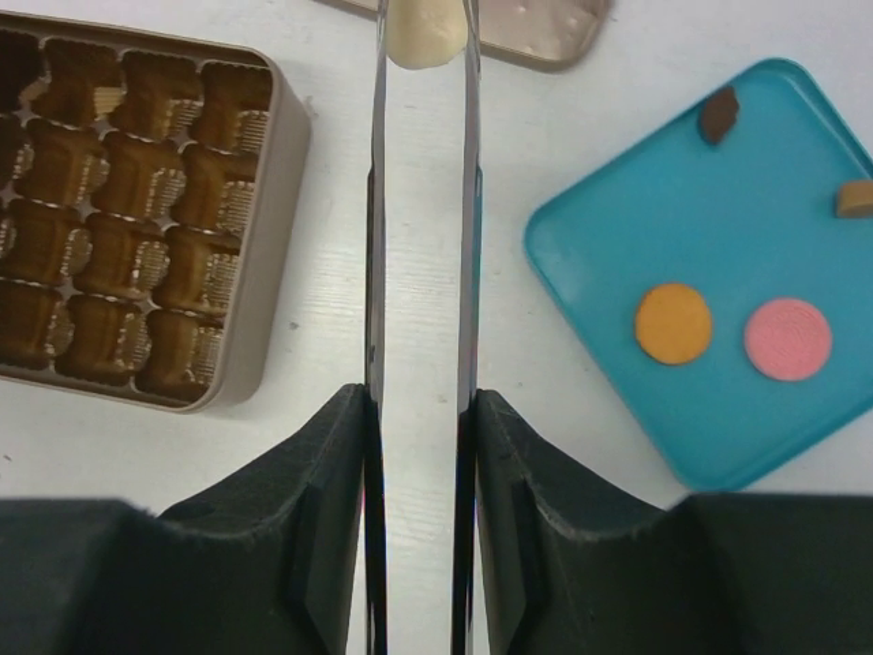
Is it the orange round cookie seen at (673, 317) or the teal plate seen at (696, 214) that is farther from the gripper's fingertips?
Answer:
the teal plate
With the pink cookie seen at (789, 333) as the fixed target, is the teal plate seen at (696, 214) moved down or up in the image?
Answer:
down
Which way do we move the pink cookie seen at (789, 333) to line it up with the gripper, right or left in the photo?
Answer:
left
